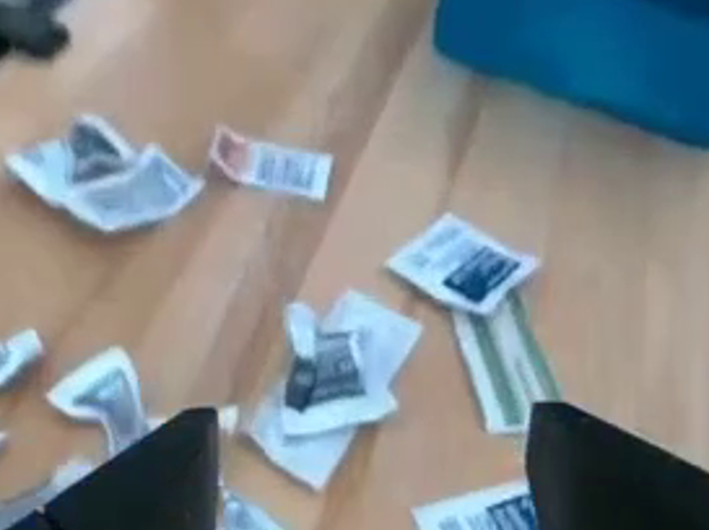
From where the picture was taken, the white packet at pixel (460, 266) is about 361 millimetres away.
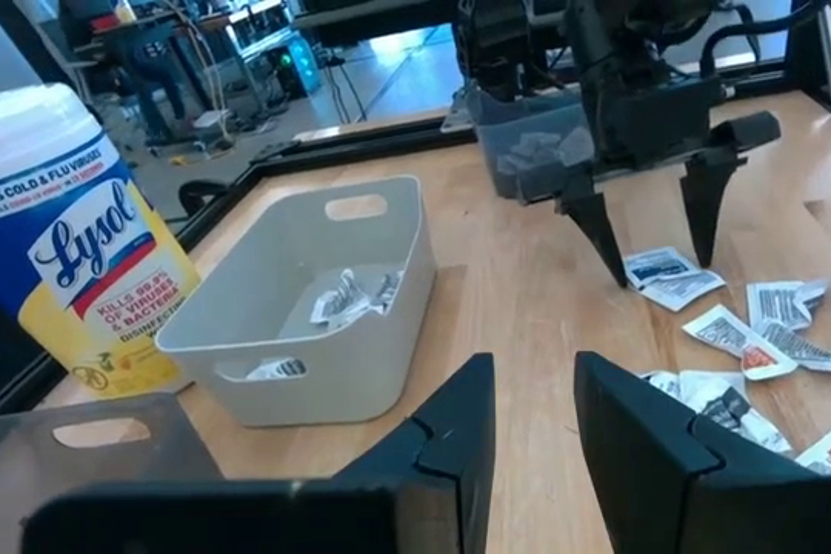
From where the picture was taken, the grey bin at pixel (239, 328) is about 363 millimetres away.
